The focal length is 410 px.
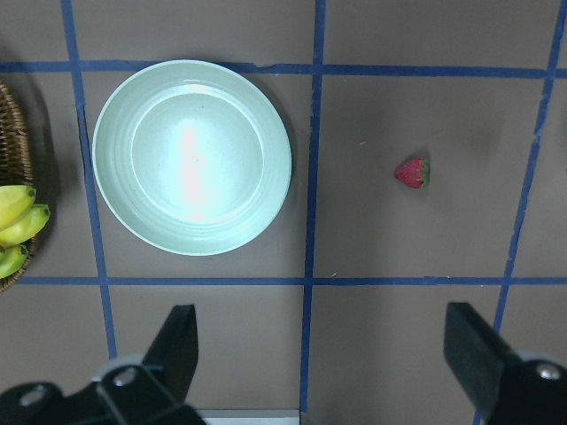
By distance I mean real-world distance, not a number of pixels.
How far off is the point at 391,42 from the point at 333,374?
40.0 cm

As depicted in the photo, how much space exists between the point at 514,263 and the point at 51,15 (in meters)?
0.559

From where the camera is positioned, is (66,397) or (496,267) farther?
(496,267)

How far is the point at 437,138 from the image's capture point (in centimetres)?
43.9

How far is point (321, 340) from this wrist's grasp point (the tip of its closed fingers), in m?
0.379

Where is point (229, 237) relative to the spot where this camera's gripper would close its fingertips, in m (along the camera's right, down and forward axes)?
(-0.078, -0.010, 0.291)

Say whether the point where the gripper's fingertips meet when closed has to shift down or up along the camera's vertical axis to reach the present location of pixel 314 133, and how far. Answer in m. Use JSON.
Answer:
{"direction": "up", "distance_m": 0.120}

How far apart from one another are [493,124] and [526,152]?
0.167 ft

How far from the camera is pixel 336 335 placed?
516 millimetres

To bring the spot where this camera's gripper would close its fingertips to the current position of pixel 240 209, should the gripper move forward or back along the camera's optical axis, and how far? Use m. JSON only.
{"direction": "forward", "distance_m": 0.289}

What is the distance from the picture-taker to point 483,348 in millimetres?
114

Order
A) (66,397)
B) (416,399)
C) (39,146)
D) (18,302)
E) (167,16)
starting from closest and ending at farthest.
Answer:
(66,397) < (167,16) < (39,146) < (18,302) < (416,399)

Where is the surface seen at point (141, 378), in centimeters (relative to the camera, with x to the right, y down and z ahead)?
(-3.6, 4.0, 9.9)

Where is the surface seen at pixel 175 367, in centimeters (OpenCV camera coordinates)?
(-3.3, 4.4, 11.8)

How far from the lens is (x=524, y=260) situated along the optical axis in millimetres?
492

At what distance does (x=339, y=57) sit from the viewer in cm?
40.9

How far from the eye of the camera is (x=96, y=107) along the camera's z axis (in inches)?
16.41

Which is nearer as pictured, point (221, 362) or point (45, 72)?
point (45, 72)

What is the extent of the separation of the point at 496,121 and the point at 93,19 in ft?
1.362

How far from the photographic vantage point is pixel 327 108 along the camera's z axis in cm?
42.5

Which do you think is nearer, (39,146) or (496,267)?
(39,146)

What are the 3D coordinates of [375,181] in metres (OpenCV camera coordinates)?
(0.092, -0.032, 0.452)

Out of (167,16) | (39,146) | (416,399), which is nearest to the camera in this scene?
(167,16)

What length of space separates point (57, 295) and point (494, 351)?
19.73 inches

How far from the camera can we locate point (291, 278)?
488 millimetres

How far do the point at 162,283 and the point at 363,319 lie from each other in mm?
245

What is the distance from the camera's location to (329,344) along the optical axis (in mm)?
520
